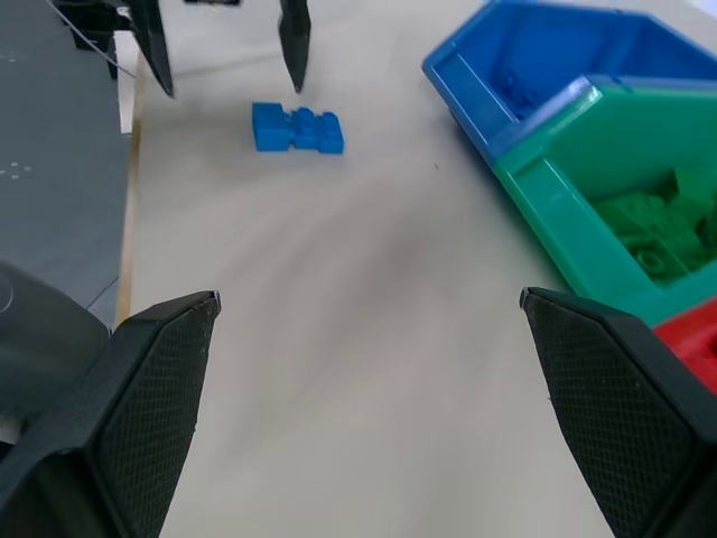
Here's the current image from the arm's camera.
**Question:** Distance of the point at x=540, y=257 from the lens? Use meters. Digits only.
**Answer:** 0.250

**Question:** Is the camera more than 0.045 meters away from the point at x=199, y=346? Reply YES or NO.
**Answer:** YES.

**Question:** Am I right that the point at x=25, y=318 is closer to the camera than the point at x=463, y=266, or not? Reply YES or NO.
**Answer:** NO.

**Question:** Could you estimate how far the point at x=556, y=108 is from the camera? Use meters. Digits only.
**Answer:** 0.239

